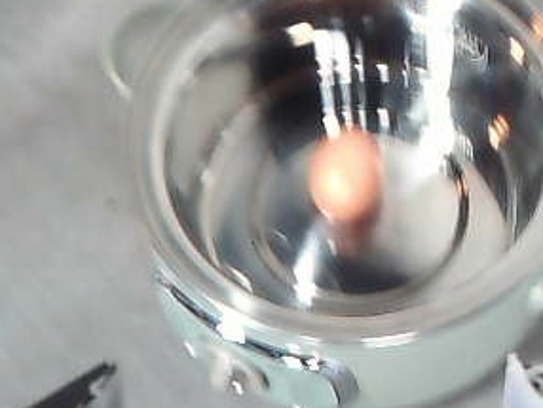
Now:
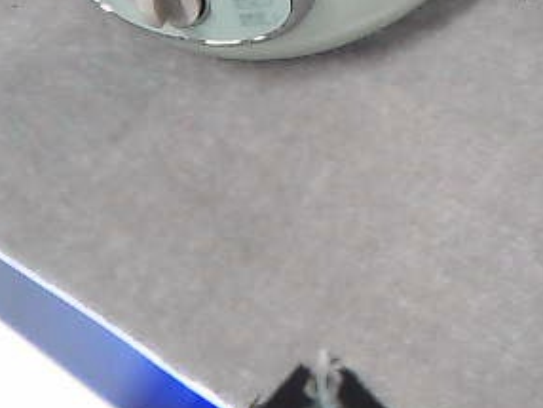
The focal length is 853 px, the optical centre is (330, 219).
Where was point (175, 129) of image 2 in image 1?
out of view
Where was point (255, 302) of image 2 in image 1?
out of view
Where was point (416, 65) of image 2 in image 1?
out of view
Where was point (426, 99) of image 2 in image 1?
out of view
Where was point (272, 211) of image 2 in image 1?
out of view
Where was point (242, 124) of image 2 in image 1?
out of view
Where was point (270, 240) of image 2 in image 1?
out of view
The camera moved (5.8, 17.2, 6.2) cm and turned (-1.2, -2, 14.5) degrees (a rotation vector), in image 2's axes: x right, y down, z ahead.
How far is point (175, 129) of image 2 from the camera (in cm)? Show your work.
Match in image 1: out of view, so can't triangulate
Depth ≈ 44.6 cm
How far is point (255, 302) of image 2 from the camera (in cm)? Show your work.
Match in image 1: out of view, so can't triangulate
Depth ≈ 39.9 cm
